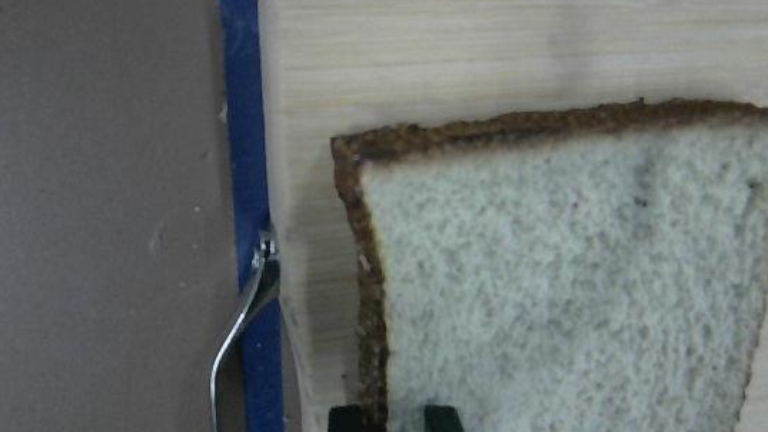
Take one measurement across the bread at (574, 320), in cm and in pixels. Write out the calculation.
Real span ≈ 10.3 cm
Edges: (361, 343), (764, 300)
Span in the image = √((764 - 361)² + (343 - 300)²) = 405 px
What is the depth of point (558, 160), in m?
0.142
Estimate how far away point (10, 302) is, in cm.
15.0
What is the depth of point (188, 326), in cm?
16.2
